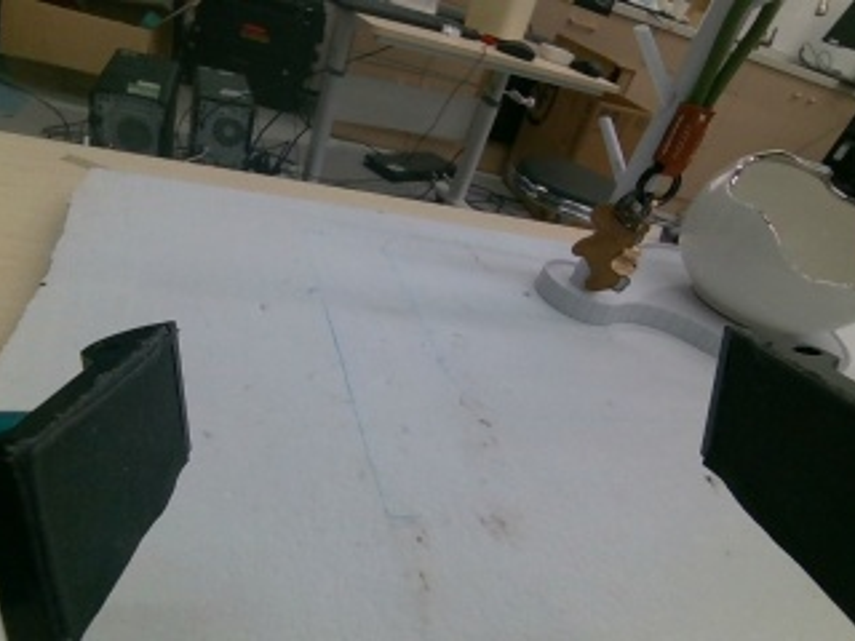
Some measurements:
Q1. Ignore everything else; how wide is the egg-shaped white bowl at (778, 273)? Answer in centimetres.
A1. Roughly 12.4 centimetres.

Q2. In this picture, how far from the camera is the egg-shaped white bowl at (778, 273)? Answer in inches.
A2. Estimated at 14.1 inches.

